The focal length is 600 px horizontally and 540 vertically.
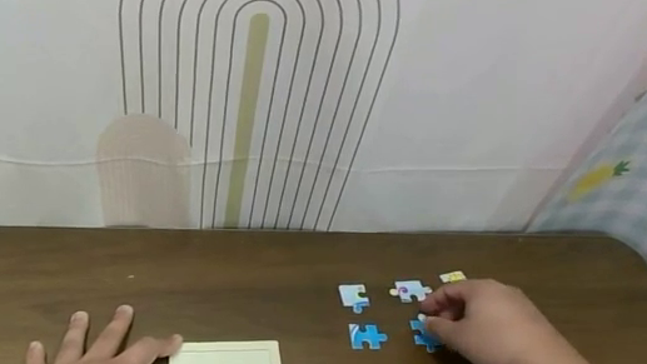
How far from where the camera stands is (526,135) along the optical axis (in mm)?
670

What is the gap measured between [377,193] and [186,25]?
31.3 centimetres

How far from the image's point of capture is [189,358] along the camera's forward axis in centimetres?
57.6

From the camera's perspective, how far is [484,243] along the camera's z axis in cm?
80.3

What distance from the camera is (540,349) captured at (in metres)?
0.51

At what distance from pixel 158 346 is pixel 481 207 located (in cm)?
43.7

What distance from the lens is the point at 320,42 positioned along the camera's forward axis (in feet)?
1.76

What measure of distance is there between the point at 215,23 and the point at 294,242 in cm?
32.4

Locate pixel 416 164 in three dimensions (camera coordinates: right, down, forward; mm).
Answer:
(101, -22, 672)

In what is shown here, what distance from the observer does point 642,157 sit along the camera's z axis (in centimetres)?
75.9

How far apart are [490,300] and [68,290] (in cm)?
42.5

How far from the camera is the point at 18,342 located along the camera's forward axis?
0.55 meters

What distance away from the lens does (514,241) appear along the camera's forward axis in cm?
81.9

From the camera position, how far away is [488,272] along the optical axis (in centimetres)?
74.8

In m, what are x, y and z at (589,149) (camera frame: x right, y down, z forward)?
(0.303, -0.041, 0.714)

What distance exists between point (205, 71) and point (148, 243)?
258 mm

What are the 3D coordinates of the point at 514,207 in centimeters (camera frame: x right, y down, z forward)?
(24.1, 3.6, 78.5)
